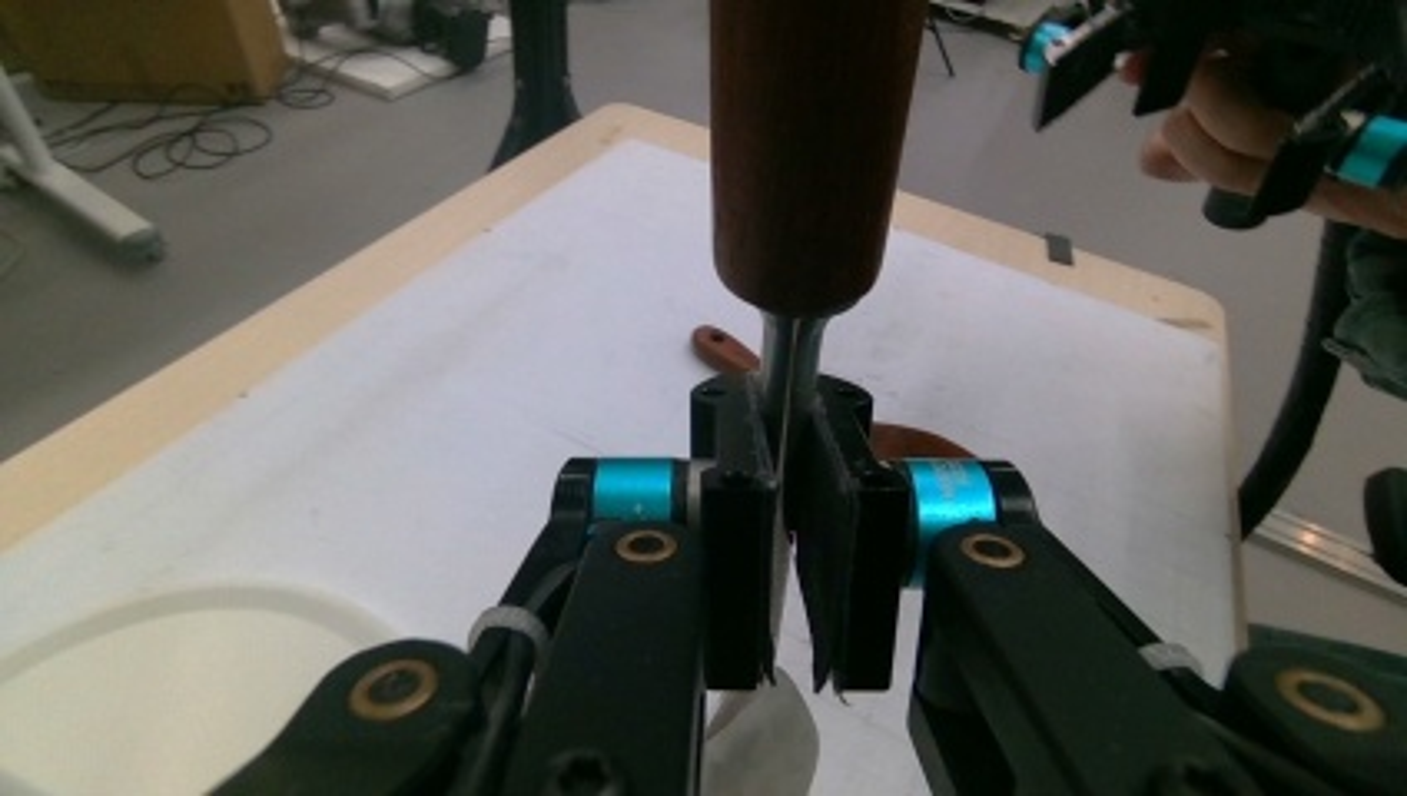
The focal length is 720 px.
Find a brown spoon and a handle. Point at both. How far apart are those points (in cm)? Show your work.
Brown spoon: at (897, 439), depth ≈ 39.6 cm
Handle: at (814, 58), depth ≈ 7.1 cm
Gap across the image ≈ 11.1 cm
Depth gap = 39.6 − 7.1 = 32.5 cm
Distance = √(gap across the image² + depth gap²) = √(11.1² + 32.5²) = 34.3 cm
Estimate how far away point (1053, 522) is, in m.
0.39
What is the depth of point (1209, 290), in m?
1.78
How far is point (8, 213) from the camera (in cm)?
150.1
